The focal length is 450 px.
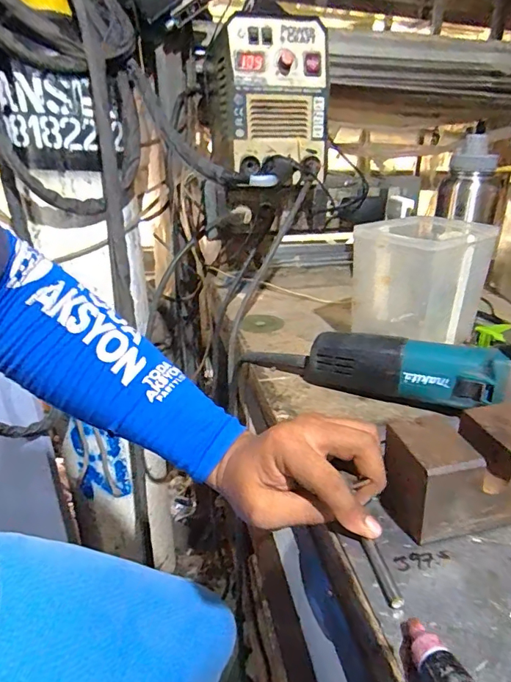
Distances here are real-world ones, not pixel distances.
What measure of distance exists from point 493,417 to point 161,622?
0.402 meters

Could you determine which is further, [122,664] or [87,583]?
[87,583]

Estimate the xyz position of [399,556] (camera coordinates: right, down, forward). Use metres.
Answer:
(0.096, 0.144, 0.287)

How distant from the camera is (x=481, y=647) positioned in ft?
0.744

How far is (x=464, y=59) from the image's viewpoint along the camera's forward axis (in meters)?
1.177

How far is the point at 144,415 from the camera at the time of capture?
0.371 meters

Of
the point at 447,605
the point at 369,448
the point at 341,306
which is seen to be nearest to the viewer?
the point at 447,605

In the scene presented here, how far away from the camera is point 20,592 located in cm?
40.7

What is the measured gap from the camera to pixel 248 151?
29.46 inches

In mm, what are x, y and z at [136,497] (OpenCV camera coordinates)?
(-257, 348, 1015)

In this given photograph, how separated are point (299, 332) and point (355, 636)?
0.433 metres

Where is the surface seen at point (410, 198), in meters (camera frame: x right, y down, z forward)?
(0.291, -0.261, 0.835)

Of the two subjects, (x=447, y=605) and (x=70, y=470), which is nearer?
(x=447, y=605)

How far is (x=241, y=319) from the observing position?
2.268 ft

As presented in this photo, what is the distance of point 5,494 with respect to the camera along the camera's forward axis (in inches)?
38.15

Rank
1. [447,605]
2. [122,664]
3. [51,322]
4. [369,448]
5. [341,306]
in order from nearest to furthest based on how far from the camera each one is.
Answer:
[447,605] → [369,448] → [51,322] → [122,664] → [341,306]

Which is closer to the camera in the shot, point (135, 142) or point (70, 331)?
point (70, 331)

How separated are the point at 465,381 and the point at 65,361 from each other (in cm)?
35.0

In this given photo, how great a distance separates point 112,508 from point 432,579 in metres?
0.881

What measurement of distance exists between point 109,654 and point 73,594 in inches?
2.54

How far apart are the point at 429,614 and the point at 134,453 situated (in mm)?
835

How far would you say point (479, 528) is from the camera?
296mm

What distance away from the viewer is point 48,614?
406mm
